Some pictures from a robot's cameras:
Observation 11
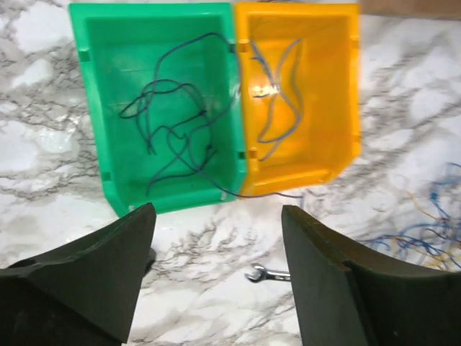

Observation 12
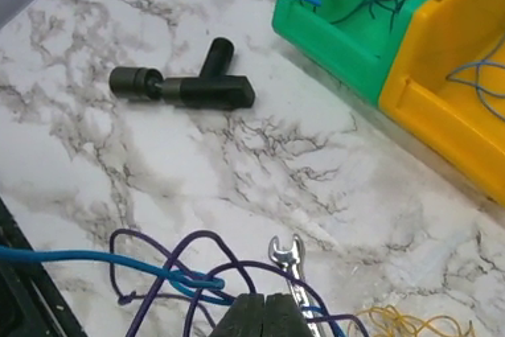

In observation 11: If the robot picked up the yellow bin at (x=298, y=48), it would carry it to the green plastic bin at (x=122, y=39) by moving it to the left in the frame.
